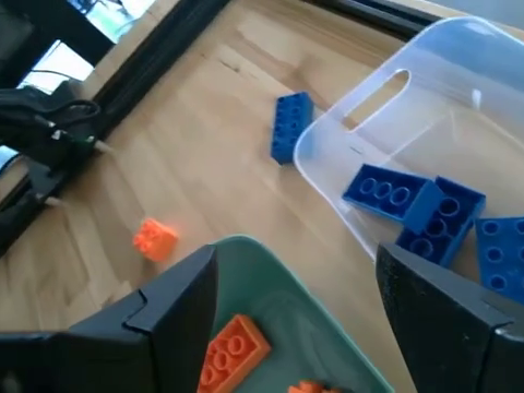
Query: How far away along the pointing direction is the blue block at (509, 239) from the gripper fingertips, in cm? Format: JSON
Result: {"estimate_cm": 9.0}
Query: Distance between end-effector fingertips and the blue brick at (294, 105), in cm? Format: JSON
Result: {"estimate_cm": 25.3}
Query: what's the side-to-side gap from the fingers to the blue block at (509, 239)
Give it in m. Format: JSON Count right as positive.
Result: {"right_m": 0.132}
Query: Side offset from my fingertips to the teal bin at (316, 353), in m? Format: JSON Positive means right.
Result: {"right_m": 0.025}
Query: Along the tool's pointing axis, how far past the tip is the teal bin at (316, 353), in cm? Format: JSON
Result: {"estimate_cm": 10.4}
